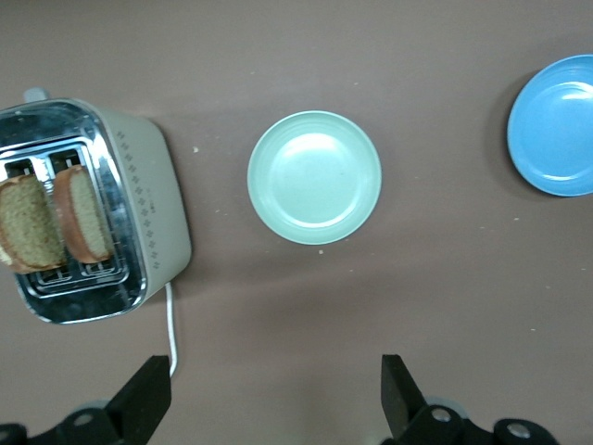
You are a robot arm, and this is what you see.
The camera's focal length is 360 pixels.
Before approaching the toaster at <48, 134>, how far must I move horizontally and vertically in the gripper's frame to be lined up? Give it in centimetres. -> Aligning the claw with the toaster at <48, 134> in the tool frame takes 25.6 cm to the left and 14.0 cm up.
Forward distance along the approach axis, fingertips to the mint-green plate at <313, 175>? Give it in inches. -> Roughly 15.7 in.
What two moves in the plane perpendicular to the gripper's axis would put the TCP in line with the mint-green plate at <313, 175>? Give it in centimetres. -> Go 3.1 cm to the right and 10.6 cm up.
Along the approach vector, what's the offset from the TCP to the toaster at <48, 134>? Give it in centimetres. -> 22.6 cm.
